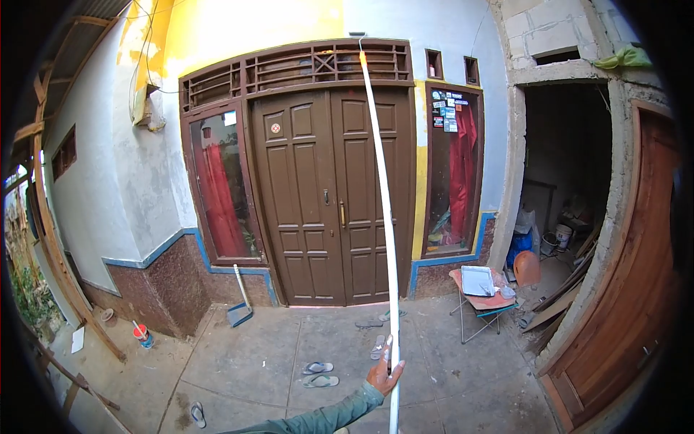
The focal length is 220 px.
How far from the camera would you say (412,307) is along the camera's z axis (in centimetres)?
189.8

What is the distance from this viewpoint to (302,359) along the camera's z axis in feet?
4.771

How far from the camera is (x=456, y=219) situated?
1824mm

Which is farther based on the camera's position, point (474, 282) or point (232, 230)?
point (232, 230)

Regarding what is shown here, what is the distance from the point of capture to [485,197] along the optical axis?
1.635 m

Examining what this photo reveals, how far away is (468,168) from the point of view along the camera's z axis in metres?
1.621

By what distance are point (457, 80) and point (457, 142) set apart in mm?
505

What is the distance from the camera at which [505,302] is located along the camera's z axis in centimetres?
123.3

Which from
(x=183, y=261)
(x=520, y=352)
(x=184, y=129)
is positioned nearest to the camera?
(x=520, y=352)

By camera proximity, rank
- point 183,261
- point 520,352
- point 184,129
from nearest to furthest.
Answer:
point 520,352
point 184,129
point 183,261

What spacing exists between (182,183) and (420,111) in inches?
77.94

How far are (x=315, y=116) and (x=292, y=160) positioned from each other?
1.234 feet

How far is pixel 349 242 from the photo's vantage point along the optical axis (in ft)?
6.088

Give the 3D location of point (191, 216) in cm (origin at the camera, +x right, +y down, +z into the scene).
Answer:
(-137.2, -2.1, 164.3)

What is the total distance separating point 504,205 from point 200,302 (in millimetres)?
3002

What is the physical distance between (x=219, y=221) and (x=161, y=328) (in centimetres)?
126.5

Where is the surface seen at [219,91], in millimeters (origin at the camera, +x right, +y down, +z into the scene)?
(-991, -999, 1324)

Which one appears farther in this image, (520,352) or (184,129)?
(184,129)

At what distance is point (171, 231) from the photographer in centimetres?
149.6

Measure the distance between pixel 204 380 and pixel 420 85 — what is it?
8.851 ft

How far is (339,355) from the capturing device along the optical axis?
4.870 feet

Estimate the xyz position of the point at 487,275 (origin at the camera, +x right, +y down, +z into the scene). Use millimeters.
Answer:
(1164, 468, 1533)
